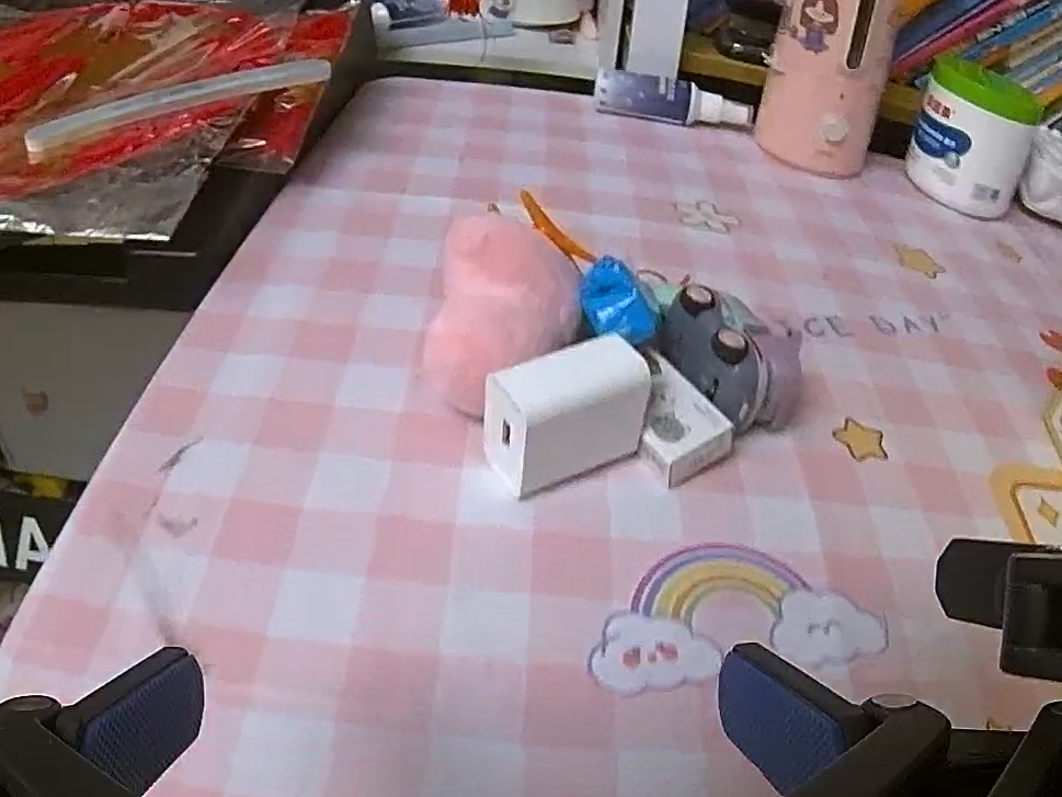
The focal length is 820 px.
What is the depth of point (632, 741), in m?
0.224
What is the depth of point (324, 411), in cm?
31.6
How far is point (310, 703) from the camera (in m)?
0.228
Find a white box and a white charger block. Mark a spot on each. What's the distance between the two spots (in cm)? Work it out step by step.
White box: at (683, 439), depth ~ 29.2 cm
White charger block: at (561, 414), depth ~ 26.8 cm
Difference across the image ~ 4.8 cm
Depth difference = 29.2 - 26.8 = 2.4 cm
Straight-line distance = sqrt(difference across the image**2 + depth difference**2) = sqrt(4.8**2 + 2.4**2) = 5.4 cm
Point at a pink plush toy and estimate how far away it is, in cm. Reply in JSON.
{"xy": [506, 310], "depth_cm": 29.5}
